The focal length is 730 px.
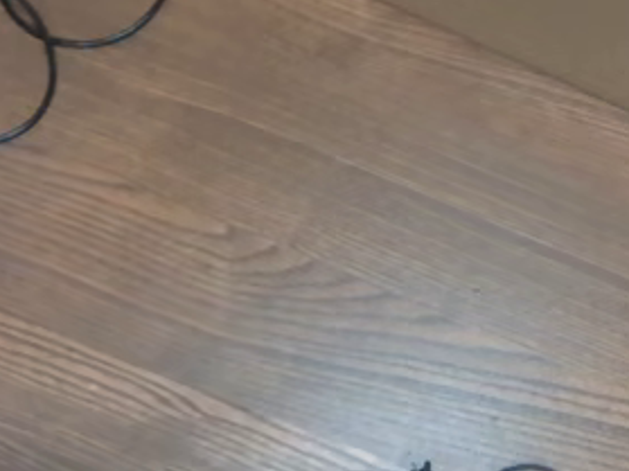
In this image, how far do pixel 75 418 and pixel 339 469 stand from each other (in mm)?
181

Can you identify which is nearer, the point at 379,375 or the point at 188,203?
the point at 379,375

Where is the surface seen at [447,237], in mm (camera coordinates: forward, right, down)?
(585, 108, 2)

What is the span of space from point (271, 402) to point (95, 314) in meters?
0.138

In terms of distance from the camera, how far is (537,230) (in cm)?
59.6

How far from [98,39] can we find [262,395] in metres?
0.315

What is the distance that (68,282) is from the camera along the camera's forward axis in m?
0.544

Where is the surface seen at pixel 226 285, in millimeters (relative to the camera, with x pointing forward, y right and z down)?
(554, -63, 37)

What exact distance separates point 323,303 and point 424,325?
0.080 meters

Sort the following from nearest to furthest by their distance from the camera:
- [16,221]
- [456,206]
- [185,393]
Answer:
[185,393], [16,221], [456,206]

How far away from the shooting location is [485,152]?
0.618 meters

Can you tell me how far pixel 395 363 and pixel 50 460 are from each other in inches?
9.52

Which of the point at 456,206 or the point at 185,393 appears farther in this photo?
the point at 456,206

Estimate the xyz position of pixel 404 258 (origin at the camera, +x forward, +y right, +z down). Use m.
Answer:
(0.575, 0.072, 0.018)

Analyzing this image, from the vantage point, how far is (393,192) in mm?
595

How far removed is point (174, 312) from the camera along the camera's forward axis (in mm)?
543

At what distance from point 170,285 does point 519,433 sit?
281 millimetres

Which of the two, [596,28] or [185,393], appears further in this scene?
[596,28]

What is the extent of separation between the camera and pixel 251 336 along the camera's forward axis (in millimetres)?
541

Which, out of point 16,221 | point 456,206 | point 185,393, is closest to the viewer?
point 185,393

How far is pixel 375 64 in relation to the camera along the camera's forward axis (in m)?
0.639

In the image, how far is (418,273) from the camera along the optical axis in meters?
0.571

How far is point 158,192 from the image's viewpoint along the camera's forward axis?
0.575 metres
